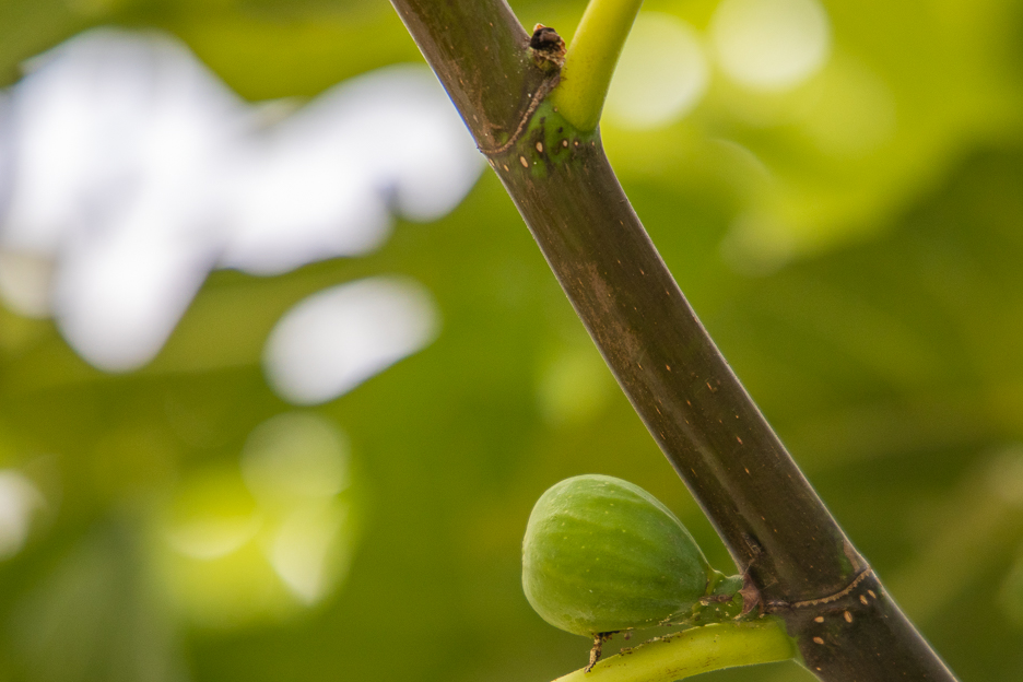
What distance is the unripe fig fruit from the camera at? Reply in plain English.
The depth is 20.8 cm.
Width across the unripe fig fruit, please. Reply in plain English.
Around 2.1 cm across.
